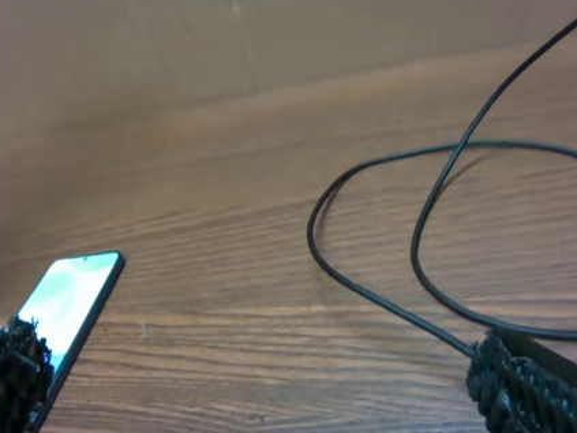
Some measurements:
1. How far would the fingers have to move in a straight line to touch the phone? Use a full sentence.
From the fingertips, the distance to the phone comes to 12.2 inches.
